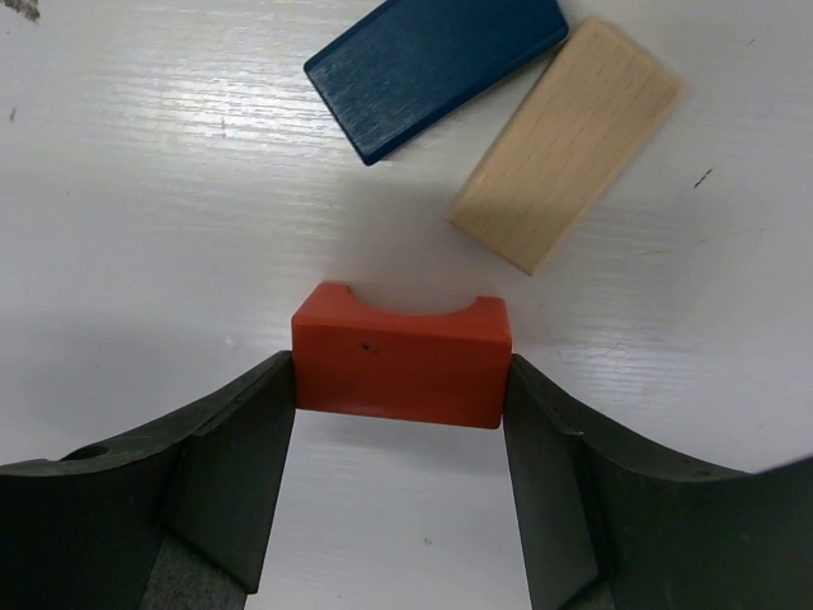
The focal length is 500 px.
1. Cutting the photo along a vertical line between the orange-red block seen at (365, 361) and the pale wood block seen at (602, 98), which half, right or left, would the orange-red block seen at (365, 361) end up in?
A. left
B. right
A
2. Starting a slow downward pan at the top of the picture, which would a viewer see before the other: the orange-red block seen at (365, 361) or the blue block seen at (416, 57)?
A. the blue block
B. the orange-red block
A
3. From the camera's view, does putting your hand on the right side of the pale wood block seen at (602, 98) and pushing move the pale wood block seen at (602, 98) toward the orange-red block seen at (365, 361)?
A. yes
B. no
A
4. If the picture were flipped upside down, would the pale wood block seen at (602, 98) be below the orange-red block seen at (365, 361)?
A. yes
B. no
A
